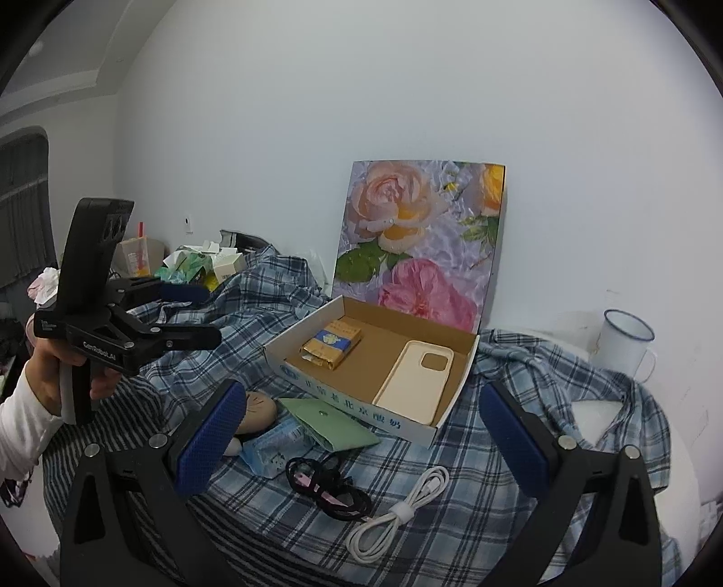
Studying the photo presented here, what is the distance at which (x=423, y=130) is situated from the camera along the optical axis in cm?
44.7

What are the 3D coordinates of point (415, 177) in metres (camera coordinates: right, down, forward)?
(0.097, -0.219, 0.450)

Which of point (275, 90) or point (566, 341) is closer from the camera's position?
point (566, 341)

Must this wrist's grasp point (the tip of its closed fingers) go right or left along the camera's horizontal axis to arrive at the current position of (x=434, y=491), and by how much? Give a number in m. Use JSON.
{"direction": "right", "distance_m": 0.065}

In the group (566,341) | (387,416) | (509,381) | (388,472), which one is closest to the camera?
(388,472)

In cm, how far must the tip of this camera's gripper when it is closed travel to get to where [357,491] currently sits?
15.0

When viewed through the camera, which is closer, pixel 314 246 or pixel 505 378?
pixel 505 378

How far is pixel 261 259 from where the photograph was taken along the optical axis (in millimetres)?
627

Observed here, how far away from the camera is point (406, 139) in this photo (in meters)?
0.47

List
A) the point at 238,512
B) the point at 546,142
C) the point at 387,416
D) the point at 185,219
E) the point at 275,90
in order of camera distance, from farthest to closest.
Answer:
the point at 185,219
the point at 275,90
the point at 546,142
the point at 387,416
the point at 238,512

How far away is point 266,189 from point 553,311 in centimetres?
75.7

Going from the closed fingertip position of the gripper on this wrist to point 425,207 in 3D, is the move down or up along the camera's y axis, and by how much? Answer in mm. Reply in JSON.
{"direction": "up", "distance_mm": 196}

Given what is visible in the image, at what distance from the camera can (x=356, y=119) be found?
50.2cm

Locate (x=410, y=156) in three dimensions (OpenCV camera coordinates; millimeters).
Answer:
(97, -281, 479)

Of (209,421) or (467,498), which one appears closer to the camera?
(209,421)

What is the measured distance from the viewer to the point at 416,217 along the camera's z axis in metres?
0.46

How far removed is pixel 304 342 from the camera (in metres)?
0.42

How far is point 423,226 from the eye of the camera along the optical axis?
0.45 meters

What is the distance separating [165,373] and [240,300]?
0.23m

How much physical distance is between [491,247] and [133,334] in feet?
1.46

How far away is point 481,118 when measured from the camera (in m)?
0.38

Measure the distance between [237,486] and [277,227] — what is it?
0.66m

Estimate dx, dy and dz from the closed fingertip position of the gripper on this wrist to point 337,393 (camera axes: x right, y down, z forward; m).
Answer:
(-0.026, 0.064, 0.160)

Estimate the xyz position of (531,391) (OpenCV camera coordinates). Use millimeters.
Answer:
(207, 109, 277)

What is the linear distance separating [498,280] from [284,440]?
0.45 m

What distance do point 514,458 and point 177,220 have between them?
1.40 m

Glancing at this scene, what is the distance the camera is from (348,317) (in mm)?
488
